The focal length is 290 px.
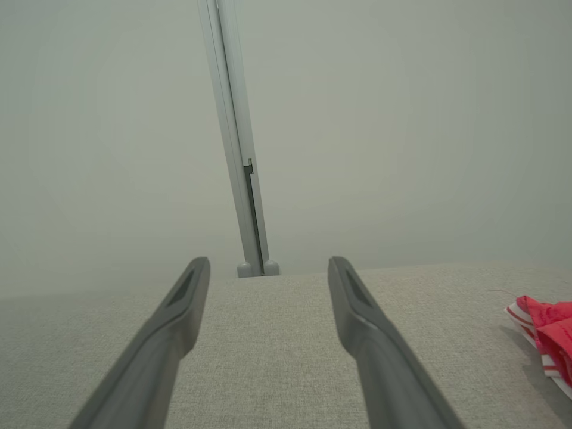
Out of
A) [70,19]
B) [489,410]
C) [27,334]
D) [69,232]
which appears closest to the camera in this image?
[489,410]

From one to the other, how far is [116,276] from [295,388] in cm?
74.3

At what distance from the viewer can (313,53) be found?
613 mm

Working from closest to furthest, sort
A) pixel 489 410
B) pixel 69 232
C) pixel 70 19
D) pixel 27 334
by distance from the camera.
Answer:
pixel 489 410 → pixel 27 334 → pixel 70 19 → pixel 69 232

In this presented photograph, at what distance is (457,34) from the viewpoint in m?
0.594

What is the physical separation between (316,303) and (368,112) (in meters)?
0.452

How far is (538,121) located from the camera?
0.629m

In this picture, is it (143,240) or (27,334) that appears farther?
(143,240)

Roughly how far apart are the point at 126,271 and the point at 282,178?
1.655ft

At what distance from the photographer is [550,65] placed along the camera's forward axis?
599mm

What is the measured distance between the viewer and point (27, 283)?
0.801 meters

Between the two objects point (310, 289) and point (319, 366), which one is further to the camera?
point (310, 289)

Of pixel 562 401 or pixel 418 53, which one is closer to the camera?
pixel 562 401

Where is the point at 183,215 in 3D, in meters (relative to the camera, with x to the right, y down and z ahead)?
(-0.259, 0.002, 0.723)

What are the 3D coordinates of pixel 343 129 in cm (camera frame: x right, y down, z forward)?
(12.0, -17.9, 65.3)

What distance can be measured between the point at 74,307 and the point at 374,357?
46.9 cm

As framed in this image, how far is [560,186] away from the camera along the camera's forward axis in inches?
26.08

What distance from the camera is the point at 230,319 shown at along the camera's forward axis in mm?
322

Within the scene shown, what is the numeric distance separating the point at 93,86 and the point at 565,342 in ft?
2.759

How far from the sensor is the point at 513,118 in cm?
63.0

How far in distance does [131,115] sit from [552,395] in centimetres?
78.8

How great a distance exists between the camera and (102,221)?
733mm

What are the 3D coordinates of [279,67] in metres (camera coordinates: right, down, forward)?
(-0.016, -0.298, 0.622)
